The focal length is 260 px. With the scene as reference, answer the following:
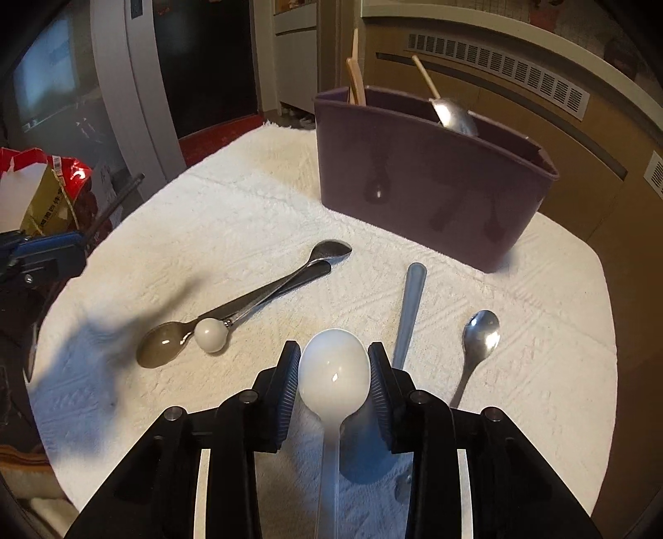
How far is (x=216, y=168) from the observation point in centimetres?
29.3

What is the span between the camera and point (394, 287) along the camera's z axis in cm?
18.3

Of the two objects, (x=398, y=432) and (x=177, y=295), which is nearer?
(x=398, y=432)

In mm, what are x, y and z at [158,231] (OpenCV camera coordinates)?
(-186, -53, 223)

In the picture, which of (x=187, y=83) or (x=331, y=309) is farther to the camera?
(x=187, y=83)

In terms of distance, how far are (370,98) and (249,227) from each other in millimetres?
168

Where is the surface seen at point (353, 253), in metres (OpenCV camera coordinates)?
(0.016, -0.022, 0.202)

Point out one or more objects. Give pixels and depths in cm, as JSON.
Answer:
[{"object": "dark spoon", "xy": [166, 342], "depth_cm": 15.1}, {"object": "metal scoop", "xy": [454, 114], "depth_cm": 16.1}, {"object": "ball-ended spoon", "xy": [211, 335], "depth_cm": 14.5}, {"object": "small steel spoon", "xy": [481, 336], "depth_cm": 15.1}, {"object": "purple utensil box", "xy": [431, 174], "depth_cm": 15.6}, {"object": "white plastic spoon", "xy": [334, 375], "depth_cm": 10.1}]

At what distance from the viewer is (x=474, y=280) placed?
186mm

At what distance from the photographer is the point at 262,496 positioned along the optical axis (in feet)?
0.33

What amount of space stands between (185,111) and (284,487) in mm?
2426

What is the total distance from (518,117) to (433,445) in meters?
0.72

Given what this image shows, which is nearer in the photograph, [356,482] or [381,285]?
[356,482]

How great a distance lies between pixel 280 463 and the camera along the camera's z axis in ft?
0.37

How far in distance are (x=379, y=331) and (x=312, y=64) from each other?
1732 millimetres

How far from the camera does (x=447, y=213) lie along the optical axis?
0.566ft

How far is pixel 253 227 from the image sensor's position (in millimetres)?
220

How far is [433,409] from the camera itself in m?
0.07
